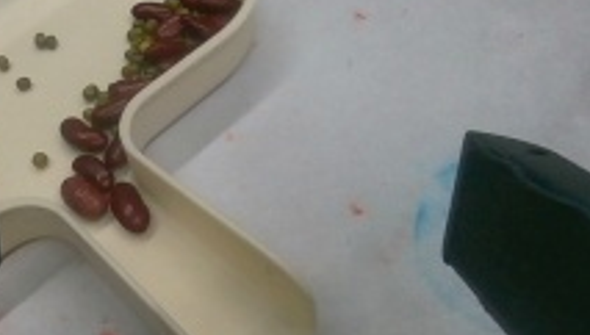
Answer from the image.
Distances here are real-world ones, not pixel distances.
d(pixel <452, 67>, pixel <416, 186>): 43 mm
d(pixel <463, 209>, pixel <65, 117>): 120 mm
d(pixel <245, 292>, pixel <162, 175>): 36 mm
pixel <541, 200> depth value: 87 mm
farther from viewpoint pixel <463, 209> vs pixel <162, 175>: pixel <162, 175>
